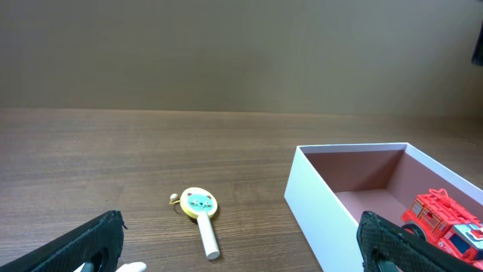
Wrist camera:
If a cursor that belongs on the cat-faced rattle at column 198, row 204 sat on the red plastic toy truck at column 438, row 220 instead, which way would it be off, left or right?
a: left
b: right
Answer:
b
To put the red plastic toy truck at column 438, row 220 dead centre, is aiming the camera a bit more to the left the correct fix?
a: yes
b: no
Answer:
b
